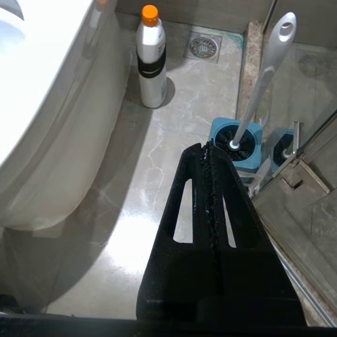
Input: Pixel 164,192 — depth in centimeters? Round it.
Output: Pixel 164,192 sits about 71 cm away.
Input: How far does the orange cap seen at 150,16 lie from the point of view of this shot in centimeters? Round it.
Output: That's 58 cm.
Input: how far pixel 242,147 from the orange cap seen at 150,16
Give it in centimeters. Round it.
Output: My estimate is 31 cm.
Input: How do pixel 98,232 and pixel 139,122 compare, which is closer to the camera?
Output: Pixel 98,232, it seems.
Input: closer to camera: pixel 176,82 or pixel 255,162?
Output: pixel 255,162
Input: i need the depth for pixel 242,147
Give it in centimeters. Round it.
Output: Depth: 59 cm.
